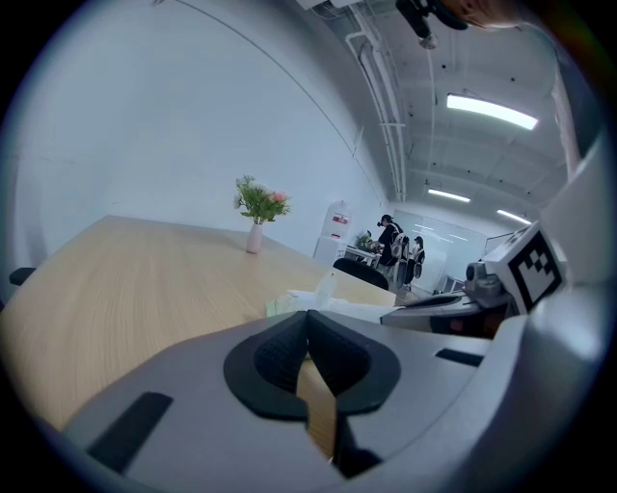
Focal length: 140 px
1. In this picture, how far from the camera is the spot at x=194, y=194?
~666 mm
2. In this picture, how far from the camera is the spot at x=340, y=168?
~1725 mm
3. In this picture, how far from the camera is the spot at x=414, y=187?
~3944 mm
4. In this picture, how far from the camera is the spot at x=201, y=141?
~590 mm
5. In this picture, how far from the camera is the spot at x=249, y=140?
~798 mm
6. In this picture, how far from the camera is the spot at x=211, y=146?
~644 mm
